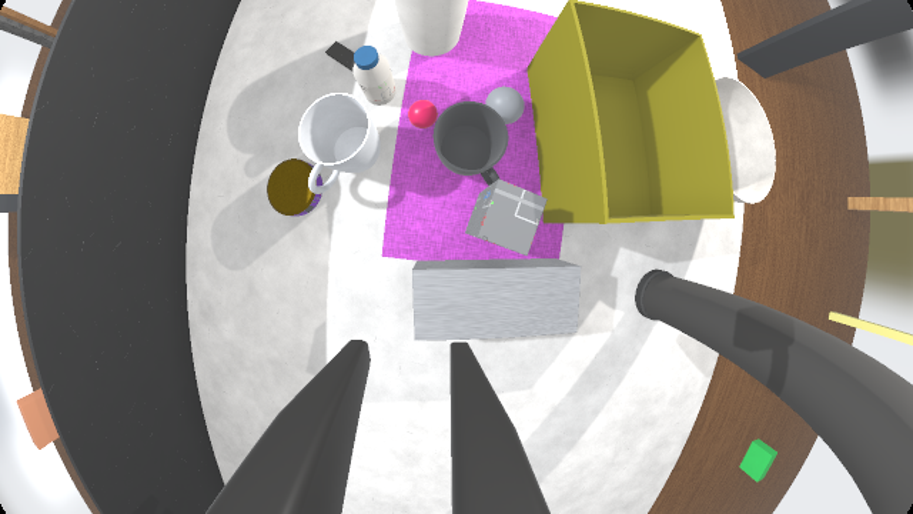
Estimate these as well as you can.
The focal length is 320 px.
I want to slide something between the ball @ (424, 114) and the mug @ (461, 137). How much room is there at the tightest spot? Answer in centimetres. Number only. 1.5
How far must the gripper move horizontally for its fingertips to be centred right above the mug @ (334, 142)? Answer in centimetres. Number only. 19.7
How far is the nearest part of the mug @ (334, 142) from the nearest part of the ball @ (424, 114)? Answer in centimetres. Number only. 4.9
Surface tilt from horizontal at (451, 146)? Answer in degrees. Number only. 0
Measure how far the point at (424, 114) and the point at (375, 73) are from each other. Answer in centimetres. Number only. 9.1
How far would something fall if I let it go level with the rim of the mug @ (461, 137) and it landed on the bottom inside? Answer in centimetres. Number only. 7.4
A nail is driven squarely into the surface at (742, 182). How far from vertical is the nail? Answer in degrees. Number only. 83
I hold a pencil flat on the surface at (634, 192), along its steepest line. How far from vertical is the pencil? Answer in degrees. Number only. 90
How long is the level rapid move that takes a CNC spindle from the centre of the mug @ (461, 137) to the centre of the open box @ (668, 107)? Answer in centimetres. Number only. 21.5
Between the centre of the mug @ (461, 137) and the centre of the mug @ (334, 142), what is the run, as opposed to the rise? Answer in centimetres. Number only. 16.5
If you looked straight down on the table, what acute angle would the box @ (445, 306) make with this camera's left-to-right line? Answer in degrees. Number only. 1
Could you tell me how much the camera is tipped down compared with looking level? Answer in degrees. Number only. 83
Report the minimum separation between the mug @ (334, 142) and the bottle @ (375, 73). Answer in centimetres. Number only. 3.1
